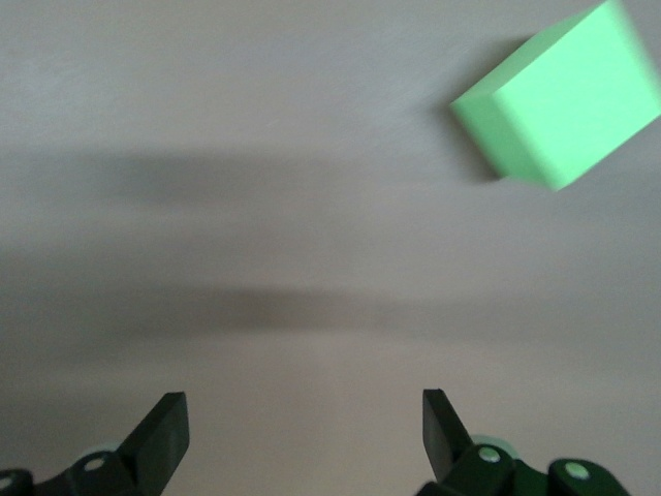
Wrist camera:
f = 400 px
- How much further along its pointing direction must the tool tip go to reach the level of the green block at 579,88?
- 37 millimeters in the pointing direction.
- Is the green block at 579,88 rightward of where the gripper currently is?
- yep
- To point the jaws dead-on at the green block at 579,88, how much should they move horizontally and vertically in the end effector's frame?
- Shift 128 millimeters to the right and 132 millimeters up.
